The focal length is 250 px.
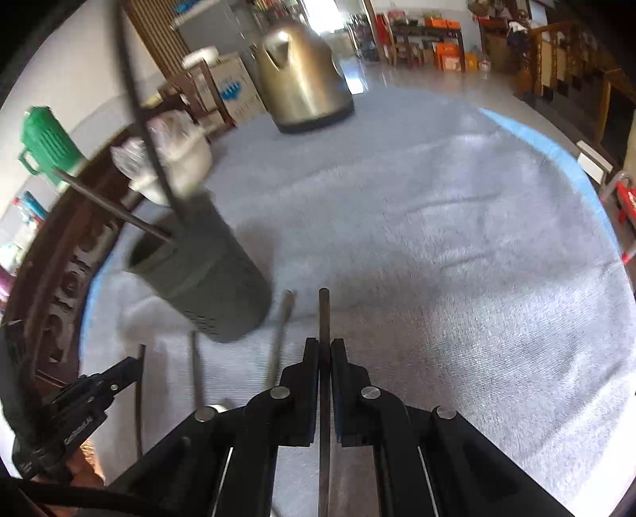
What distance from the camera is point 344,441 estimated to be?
64mm

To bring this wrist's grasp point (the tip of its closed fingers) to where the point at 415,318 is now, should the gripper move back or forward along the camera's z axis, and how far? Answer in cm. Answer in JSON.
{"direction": "forward", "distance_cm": 3.4}

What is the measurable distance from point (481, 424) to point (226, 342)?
20.7 cm

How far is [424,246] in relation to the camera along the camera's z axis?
0.190 m

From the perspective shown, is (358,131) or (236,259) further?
(358,131)

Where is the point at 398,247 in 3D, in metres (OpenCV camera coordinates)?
(0.065, -0.028, 0.197)

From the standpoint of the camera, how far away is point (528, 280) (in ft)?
0.476

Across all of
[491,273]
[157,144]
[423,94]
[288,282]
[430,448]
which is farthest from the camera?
[423,94]

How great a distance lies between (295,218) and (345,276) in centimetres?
9.4

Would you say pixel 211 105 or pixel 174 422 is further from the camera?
pixel 211 105

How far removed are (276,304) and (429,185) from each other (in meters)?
0.193

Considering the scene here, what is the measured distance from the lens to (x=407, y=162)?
0.252 meters

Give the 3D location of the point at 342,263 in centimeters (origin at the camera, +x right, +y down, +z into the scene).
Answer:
(1.8, -1.4, 20.5)

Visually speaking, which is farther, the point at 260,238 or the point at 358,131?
the point at 358,131

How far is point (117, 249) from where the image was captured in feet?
1.269

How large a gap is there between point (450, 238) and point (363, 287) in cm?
8.8

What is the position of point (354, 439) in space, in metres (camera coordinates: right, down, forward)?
(0.010, 0.049, 0.063)

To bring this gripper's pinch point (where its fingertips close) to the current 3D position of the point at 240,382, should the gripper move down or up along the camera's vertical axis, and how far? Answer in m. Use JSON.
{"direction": "down", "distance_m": 0.044}

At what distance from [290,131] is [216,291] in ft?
1.155

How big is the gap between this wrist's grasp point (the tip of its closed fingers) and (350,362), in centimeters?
4.2

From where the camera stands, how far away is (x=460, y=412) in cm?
12.2

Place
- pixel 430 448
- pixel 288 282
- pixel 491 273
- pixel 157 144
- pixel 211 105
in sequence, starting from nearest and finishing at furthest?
pixel 430 448 → pixel 491 273 → pixel 288 282 → pixel 157 144 → pixel 211 105

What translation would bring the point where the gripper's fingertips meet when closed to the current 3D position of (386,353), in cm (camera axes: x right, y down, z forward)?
(4.3, 1.3, 2.8)

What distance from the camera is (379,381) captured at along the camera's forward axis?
148 millimetres

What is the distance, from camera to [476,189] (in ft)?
0.670

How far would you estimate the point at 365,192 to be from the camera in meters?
0.243

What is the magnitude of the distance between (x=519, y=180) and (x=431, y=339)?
21.9 cm
